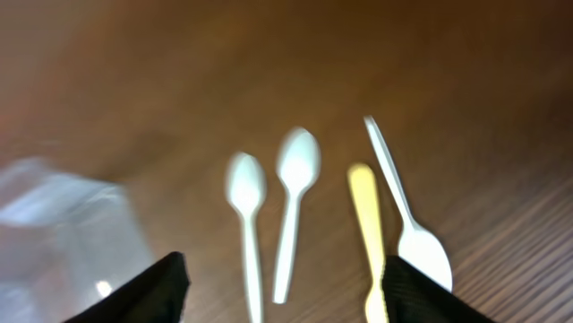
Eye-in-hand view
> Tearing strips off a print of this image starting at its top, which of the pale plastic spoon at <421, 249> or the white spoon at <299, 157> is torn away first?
the white spoon
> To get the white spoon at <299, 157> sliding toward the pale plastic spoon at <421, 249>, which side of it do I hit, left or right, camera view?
left
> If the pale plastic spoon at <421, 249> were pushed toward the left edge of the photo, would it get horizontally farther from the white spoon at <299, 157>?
no
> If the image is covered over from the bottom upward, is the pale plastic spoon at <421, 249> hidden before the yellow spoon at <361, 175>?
yes
